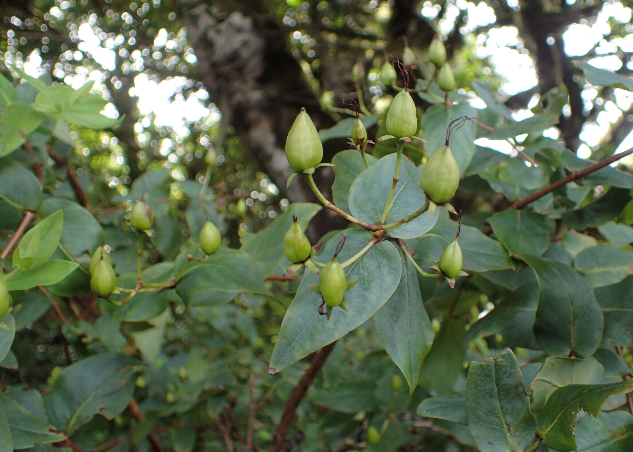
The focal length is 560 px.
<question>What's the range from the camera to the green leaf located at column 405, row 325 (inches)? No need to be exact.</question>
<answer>6 in.</answer>
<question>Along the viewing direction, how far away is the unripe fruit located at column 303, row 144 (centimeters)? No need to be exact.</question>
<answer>13 cm.</answer>
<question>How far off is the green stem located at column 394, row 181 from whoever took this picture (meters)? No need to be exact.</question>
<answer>0.13 m.</answer>
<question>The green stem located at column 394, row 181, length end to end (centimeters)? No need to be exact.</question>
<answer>2 cm.</answer>
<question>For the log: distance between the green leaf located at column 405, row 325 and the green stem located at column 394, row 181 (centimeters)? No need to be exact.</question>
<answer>4 cm.</answer>
